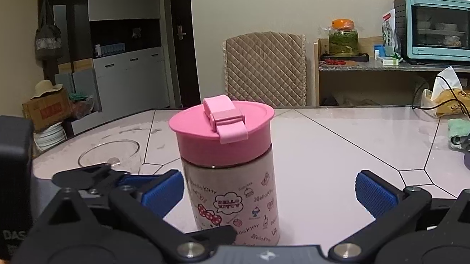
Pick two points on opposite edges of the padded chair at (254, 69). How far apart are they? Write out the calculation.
True span ≈ 41.5 cm
Edges: (224, 71), (306, 68)
Apparent span = sqrt((306 - 224)^2 + (71 - 68)^2) = 82 px
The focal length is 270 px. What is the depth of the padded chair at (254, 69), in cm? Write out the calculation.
Distance from the camera = focal length * true span / apparent span = 270 * 41.5 / 82 = 136.6 cm
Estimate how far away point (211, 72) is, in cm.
156.6
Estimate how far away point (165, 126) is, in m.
0.640
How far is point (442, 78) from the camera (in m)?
0.563
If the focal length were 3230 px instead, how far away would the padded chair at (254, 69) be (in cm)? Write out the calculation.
Distance from the camera = focal length * true span / apparent span = 3230 * 41.5 / 82 = 1634.7 cm
